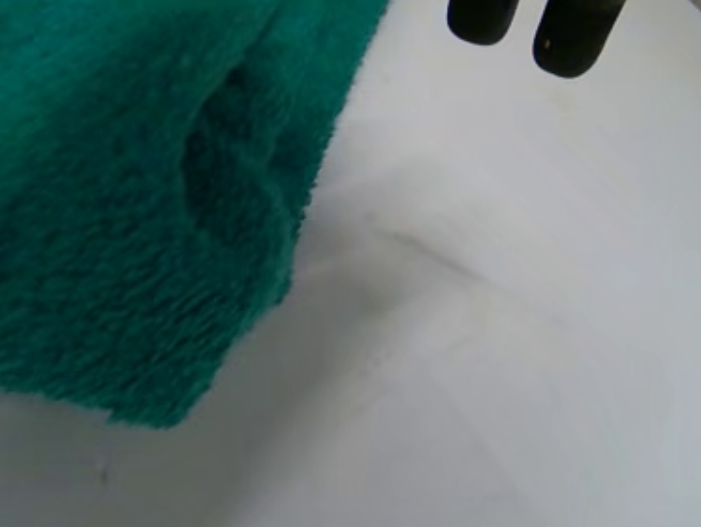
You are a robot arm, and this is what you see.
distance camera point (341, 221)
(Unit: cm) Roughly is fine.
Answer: 24 centimetres
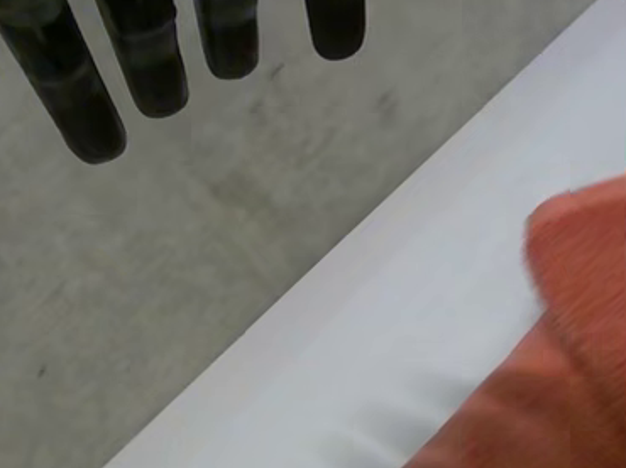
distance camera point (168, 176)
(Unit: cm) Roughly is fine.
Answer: 63 centimetres
